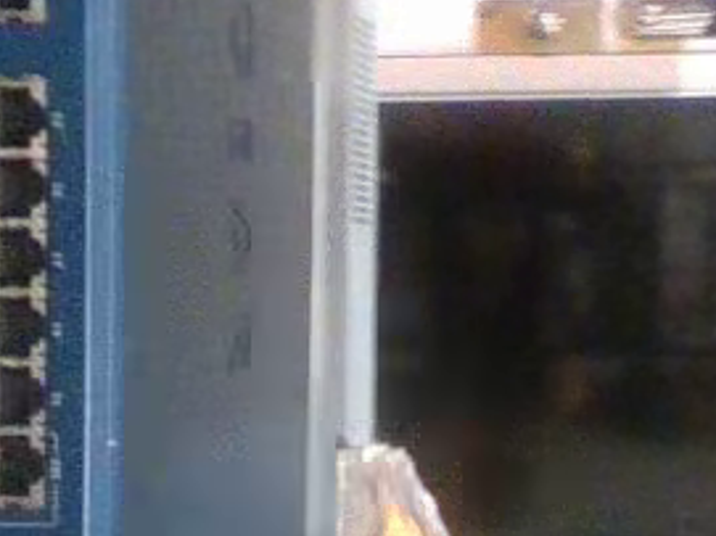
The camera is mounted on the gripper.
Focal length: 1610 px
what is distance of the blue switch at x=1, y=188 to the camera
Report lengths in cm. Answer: 33.1
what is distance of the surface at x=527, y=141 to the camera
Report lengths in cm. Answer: 98.8
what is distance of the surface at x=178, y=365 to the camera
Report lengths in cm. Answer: 39.0
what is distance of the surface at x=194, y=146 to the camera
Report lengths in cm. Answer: 39.7
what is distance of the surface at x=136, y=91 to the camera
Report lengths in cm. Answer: 35.0
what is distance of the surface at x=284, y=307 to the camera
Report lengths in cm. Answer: 50.8
